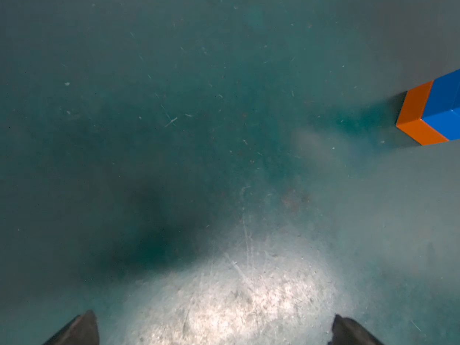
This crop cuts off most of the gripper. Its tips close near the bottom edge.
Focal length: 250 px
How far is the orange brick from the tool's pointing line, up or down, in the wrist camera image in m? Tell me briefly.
0.049 m up in the tool frame.
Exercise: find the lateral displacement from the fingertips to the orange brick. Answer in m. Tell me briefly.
Close to 0.143 m to the right.
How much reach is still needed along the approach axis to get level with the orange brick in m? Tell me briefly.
0.121 m in the pointing direction.
